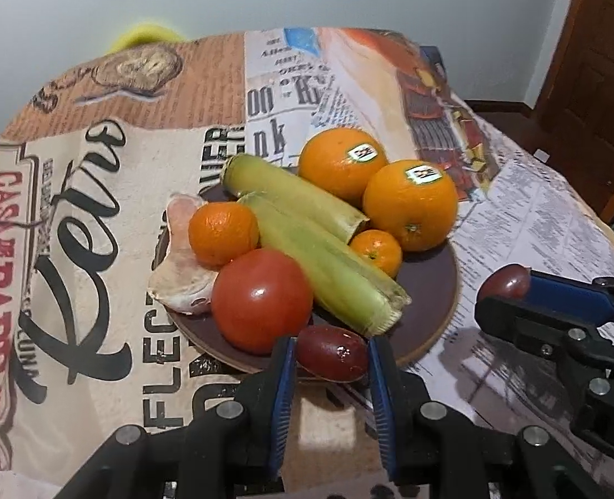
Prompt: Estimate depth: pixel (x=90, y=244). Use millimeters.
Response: 222 millimeters

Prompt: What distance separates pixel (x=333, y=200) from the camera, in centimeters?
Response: 21 centimeters

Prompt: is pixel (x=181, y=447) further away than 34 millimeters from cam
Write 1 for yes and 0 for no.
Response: 1

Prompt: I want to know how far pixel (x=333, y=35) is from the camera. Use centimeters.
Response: 44 centimeters

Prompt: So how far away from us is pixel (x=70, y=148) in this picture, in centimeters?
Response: 28 centimeters

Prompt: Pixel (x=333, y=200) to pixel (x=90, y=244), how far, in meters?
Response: 0.18 meters

